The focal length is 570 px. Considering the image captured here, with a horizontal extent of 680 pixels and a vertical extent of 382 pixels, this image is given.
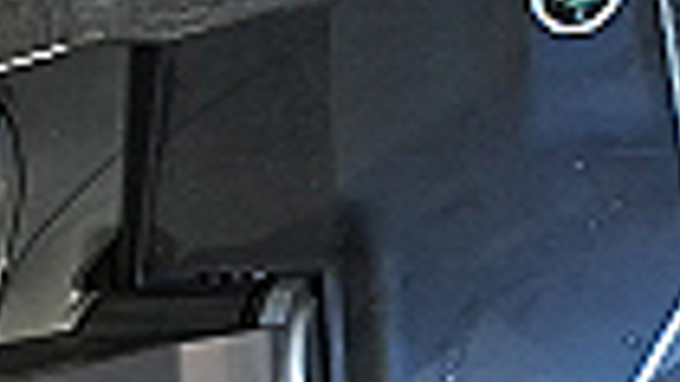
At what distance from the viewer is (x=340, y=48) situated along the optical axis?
1.532 ft

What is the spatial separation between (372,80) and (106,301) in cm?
25.9

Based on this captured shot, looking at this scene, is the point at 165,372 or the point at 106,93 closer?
the point at 165,372

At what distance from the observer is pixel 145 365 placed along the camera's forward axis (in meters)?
0.222

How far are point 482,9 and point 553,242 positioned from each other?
181 mm

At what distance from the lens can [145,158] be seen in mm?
514

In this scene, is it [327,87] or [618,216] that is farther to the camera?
[327,87]

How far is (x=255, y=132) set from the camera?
505 mm

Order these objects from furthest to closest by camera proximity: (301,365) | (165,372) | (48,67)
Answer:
(48,67), (301,365), (165,372)

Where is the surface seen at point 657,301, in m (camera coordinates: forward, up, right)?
(0.364, -0.069, 0.196)

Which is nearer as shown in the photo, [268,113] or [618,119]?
[618,119]

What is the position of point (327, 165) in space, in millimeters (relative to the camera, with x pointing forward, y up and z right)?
(475, 21, -12)

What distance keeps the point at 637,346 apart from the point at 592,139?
137mm

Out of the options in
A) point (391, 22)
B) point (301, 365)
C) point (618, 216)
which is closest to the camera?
point (301, 365)

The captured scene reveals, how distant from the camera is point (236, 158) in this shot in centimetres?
50.1

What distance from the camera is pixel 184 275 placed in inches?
18.64

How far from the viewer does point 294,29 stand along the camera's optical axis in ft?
1.752

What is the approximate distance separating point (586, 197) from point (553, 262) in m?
0.048

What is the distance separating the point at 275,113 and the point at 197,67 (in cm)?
10.4

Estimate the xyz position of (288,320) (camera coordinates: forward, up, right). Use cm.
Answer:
(33.4, -7.8, -3.1)

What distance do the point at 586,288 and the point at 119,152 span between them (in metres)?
0.388

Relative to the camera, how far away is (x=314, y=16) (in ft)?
1.744

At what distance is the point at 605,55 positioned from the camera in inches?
16.18
